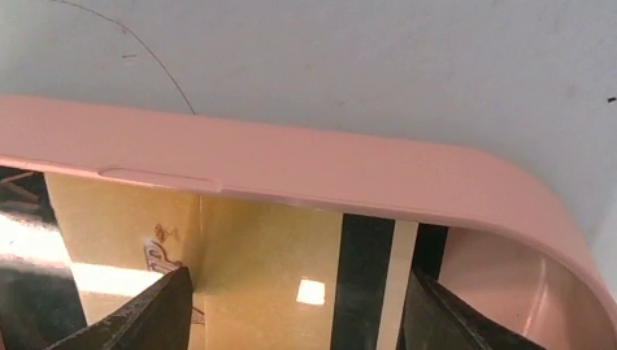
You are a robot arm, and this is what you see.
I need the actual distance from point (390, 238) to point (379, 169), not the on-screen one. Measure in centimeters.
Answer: Estimated: 2.5 centimeters.
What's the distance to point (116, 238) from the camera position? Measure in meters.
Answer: About 0.146 meters from the camera.
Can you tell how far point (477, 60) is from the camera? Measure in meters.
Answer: Close to 0.130 meters.
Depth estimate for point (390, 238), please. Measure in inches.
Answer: 5.4 inches or so.
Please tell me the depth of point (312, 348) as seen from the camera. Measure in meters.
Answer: I'd estimate 0.155 meters.
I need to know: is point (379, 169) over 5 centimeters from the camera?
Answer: yes
